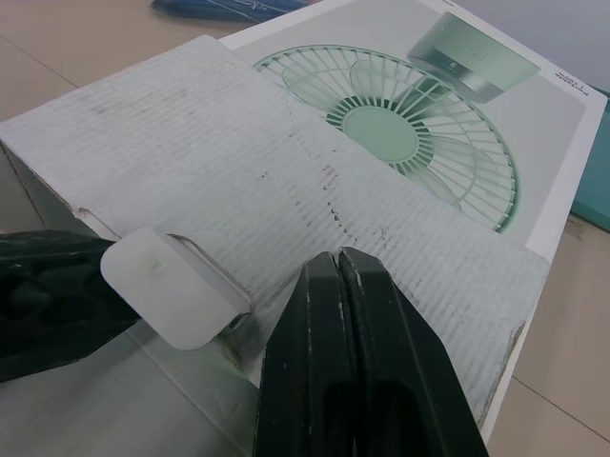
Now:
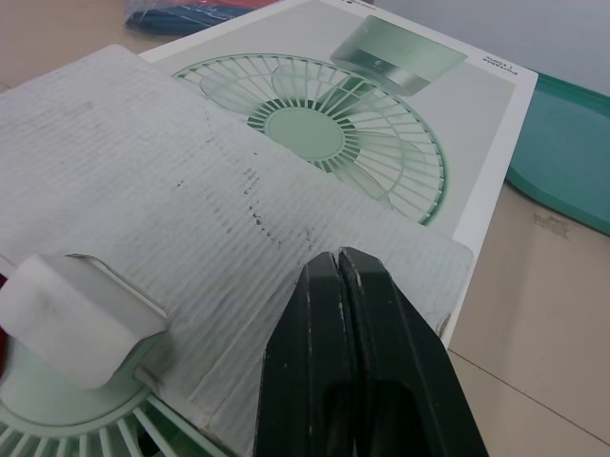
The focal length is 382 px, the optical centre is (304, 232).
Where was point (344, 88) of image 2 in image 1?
[420, 89]
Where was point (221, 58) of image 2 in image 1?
[301, 48]
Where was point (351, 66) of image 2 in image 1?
[427, 66]
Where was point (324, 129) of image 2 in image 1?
[399, 130]
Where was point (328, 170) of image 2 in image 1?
[402, 173]
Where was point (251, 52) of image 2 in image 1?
[329, 44]
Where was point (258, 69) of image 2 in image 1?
[337, 62]
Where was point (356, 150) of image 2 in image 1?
[430, 155]
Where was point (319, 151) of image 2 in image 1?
[394, 153]
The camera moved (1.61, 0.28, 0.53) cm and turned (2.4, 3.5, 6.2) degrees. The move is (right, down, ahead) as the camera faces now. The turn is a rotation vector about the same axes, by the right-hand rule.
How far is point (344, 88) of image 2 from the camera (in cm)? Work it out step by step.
Match in image 1: (420, 89)
Lens distortion: small
Without the rotation = (420, 89) rotated by (-2.4, -3.5, -6.2) degrees = (379, 99)
Shift in x = 379 - 344 = 35 px
Pixels from centre = 379 - 304 = 75 px
Depth = (focal length * move right - pixels from centre * move ahead) / shift = (382 * 1.61 - 75 * 0.53) / 35 = (615.02 - 39.75) / 35 = 575.27 / 35 = 16.4 cm
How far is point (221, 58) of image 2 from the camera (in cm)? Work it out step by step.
Match in image 1: (301, 48)
Lens distortion: small
Without the rotation = (301, 48) rotated by (-2.4, -3.5, -6.2) degrees = (259, 69)
Shift in x = 259 - 221 = 38 px
Pixels from centre = 259 - 304 = -45 px
Depth = (focal length * move right - pixels from centre * move ahead) / shift = (382 * 1.61 - (-45) * 0.53) / 38 = (615.02 - (-23.85)) / 38 = 638.87 / 38 = 16.8 cm
